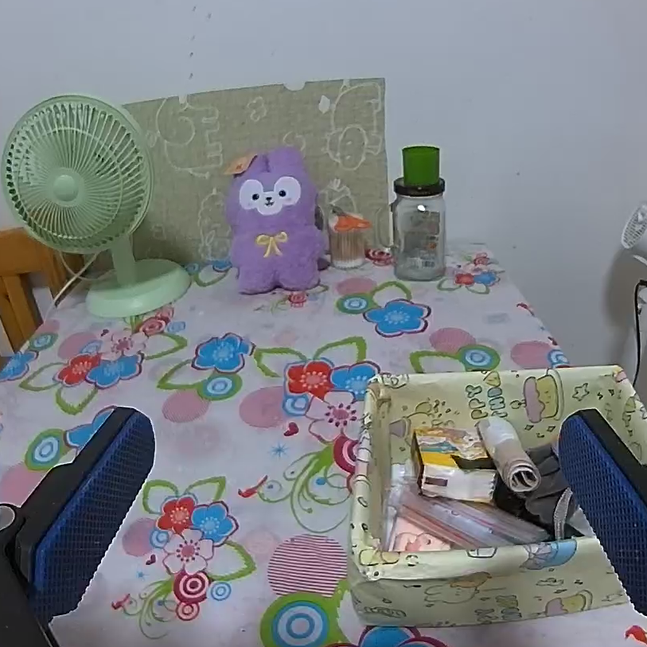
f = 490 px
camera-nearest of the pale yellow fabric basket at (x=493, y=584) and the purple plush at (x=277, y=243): The pale yellow fabric basket.
